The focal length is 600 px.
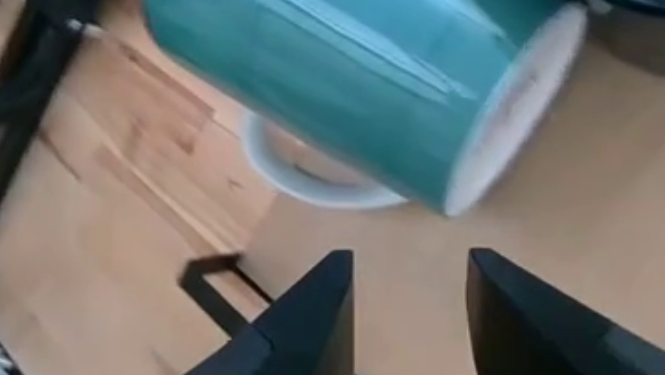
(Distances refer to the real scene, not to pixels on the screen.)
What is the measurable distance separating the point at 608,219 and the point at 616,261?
15 millimetres

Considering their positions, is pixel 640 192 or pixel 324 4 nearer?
pixel 324 4

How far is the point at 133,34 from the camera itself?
1.741ft

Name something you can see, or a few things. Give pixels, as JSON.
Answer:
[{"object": "mug", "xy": [349, 28]}]

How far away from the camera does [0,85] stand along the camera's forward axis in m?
0.568

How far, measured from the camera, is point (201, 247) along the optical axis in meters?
0.476

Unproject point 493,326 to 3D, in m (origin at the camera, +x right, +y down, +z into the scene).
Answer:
(0.024, 0.020, 0.087)

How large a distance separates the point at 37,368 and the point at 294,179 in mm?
440

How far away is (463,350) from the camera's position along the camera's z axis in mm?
223

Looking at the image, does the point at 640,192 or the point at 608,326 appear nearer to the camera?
the point at 608,326

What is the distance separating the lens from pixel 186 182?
19.22 inches

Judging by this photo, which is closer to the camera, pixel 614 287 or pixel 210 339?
pixel 614 287

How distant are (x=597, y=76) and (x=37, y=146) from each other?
53.5 cm

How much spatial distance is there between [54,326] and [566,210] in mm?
498

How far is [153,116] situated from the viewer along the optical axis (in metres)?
0.511

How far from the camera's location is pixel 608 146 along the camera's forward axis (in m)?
0.202

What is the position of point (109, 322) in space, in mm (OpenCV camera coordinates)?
(-190, 115, 521)

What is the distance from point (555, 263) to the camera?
0.209 m
